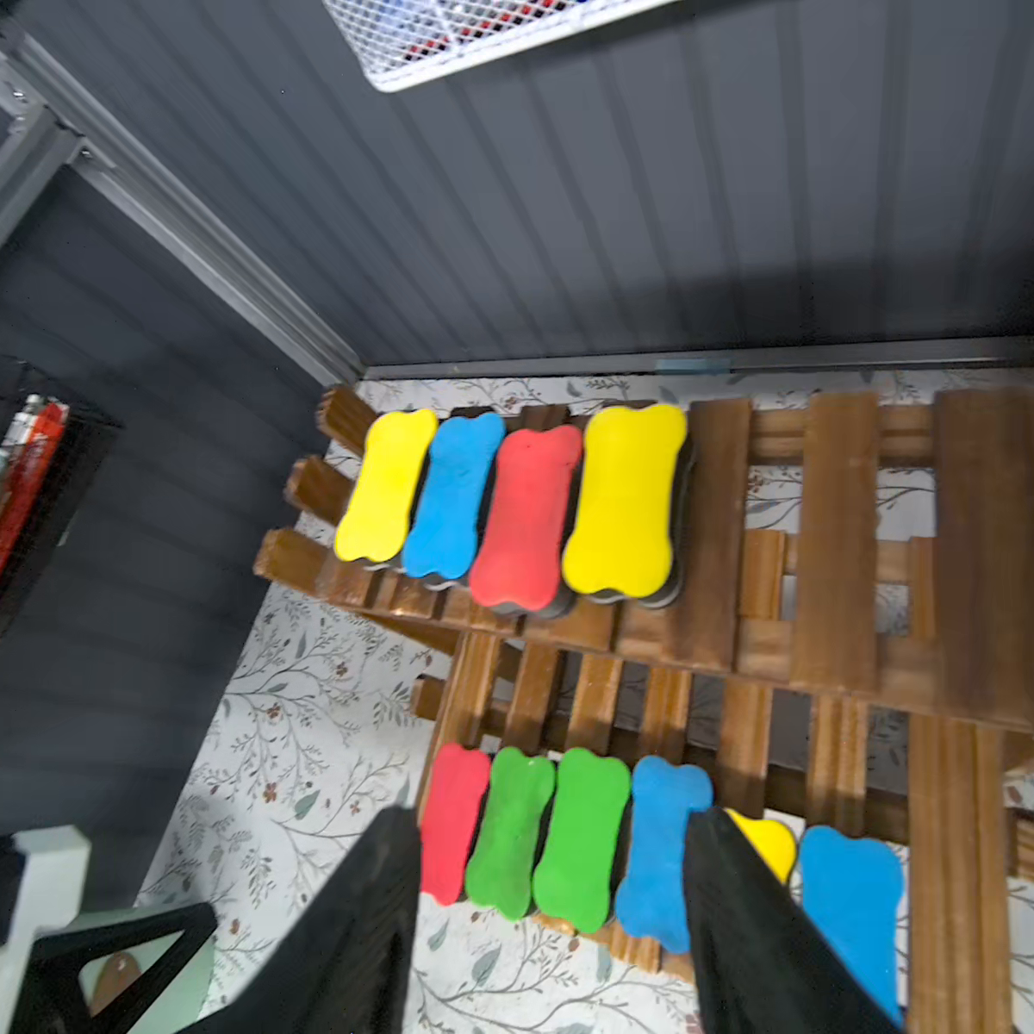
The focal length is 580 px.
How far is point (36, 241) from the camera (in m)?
0.522
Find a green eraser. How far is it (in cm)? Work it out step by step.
Position in the image: (591, 799)
Endpoints: (548, 835), (616, 846)
Apparent size = sqrt((616 - 548)^2 + (846 - 835)^2) = 69 px
Physical size: about 3.5 cm
Depth = focal length * physical size / apparent size = 580 * 3.5 / 69 = 29.4 cm
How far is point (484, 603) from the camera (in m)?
0.222
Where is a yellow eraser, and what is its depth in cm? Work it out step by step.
Position in the image: (372, 529)
Endpoints: (363, 559), (410, 412)
Apparent size = sqrt((410 - 363)^2 + (559 - 412)^2) = 154 px
Physical size: about 7.0 cm
Depth = focal length * physical size / apparent size = 580 * 7.0 / 154 = 26.4 cm
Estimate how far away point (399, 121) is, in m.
0.456
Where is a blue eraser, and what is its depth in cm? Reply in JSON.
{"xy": [671, 791], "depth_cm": 27.9}
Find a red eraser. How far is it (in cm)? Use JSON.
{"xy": [458, 784], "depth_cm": 32.5}
